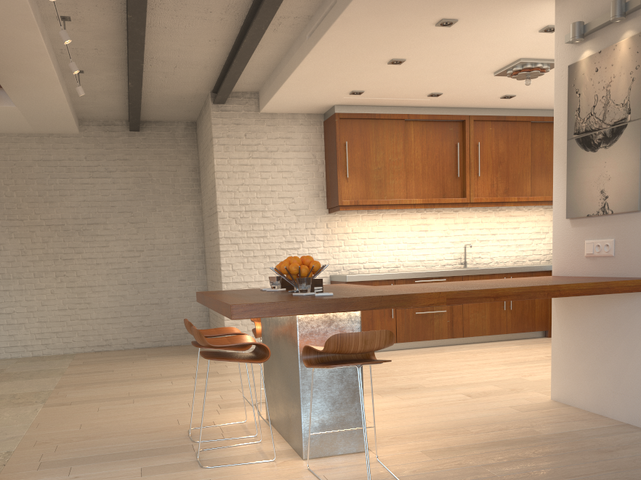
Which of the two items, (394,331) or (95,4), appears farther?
(394,331)

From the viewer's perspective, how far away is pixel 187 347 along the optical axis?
850cm

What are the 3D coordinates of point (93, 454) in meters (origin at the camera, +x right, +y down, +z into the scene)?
(-1.37, 1.29, 3.65)

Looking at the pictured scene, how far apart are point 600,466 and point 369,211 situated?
16.9 feet

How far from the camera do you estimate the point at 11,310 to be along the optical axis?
8176mm

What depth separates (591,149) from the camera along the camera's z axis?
168 inches

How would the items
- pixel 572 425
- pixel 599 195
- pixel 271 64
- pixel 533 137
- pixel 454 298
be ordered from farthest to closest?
pixel 533 137
pixel 271 64
pixel 599 195
pixel 572 425
pixel 454 298

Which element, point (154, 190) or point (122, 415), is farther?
point (154, 190)

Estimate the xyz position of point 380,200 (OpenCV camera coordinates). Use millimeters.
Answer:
(693, -438, 7542)

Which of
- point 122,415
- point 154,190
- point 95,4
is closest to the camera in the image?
point 122,415

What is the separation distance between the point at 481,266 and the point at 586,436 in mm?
4861

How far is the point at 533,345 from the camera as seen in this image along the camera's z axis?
24.2 feet

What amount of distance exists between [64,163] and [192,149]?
65.5 inches

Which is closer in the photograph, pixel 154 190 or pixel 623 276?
pixel 623 276

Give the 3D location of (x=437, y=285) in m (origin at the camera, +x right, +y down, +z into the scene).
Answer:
(0.74, 0.29, 4.04)

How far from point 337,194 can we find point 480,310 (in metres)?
2.24

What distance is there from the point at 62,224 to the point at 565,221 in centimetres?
640

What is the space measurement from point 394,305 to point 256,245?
450 centimetres

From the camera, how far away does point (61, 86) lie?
252 inches

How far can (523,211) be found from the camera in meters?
8.61

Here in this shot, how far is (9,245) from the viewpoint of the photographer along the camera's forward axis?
324 inches

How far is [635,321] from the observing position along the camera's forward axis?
3873 millimetres

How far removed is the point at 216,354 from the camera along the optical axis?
3.51m
